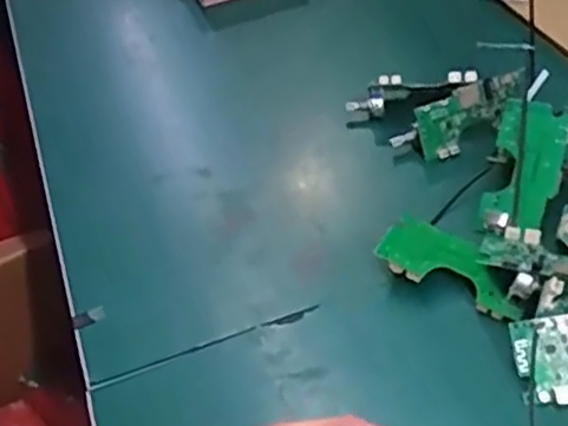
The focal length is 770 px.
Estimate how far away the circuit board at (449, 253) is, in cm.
43.0
